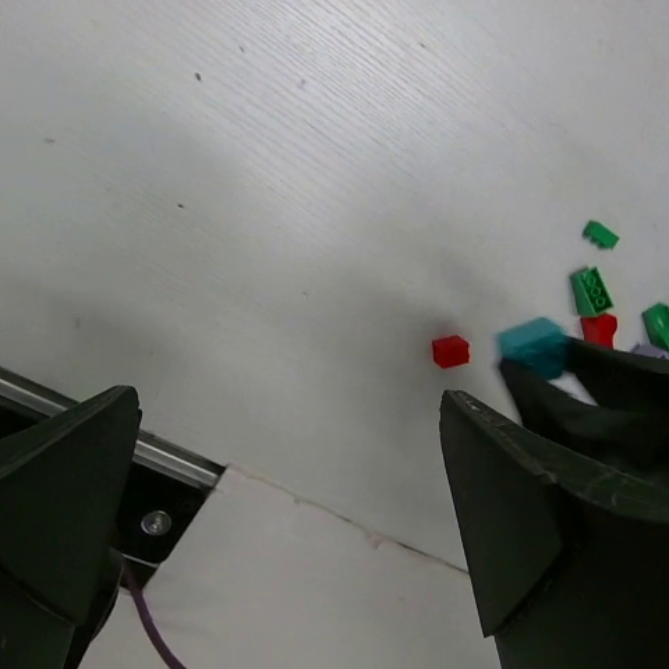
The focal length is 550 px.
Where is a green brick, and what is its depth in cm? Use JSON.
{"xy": [593, 300], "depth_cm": 38.4}
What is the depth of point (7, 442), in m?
0.103
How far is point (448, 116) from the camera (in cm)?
33.4
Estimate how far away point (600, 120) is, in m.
0.353
